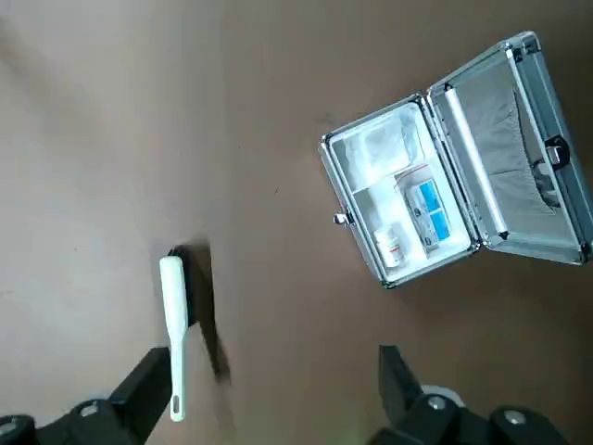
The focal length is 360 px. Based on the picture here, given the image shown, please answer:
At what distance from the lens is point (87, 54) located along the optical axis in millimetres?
612

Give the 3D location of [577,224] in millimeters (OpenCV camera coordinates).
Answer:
(296, 1, 376)

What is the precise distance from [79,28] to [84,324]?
52.7 centimetres

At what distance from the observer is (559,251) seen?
412 millimetres

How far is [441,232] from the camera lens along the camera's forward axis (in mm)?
559

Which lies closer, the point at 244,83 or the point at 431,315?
the point at 244,83

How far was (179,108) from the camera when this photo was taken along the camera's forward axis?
622mm

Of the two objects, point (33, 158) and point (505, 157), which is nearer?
point (505, 157)

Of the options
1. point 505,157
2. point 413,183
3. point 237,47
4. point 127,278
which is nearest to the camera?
point 505,157

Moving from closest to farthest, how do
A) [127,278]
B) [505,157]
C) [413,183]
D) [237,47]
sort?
1. [505,157]
2. [413,183]
3. [237,47]
4. [127,278]

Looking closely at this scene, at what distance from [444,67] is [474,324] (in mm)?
467

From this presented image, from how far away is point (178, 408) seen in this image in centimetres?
64.3

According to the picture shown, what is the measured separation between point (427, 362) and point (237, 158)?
0.517 meters

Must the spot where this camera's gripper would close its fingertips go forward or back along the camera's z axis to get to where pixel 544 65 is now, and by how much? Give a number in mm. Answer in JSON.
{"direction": "forward", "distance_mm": 199}

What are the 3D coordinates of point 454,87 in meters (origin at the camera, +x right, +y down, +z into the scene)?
(0.214, -0.187, 0.488)

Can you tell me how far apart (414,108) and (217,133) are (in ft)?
1.079

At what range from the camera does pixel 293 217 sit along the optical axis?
644 millimetres

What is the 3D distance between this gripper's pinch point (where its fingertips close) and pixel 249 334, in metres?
0.541

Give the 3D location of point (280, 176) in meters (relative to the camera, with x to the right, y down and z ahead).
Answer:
(-0.031, -0.084, 0.636)

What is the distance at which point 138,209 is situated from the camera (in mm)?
643

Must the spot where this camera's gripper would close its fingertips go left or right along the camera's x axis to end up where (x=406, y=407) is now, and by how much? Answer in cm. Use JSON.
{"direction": "right", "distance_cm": 4.1}

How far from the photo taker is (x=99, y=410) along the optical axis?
0.317ft

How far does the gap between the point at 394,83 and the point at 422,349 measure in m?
0.486

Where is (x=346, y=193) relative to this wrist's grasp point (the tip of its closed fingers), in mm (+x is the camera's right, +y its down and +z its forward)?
(80, -100, 372)

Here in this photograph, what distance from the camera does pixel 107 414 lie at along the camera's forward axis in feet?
0.312

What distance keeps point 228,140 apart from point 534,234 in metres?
0.487

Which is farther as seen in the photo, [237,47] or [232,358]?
[232,358]
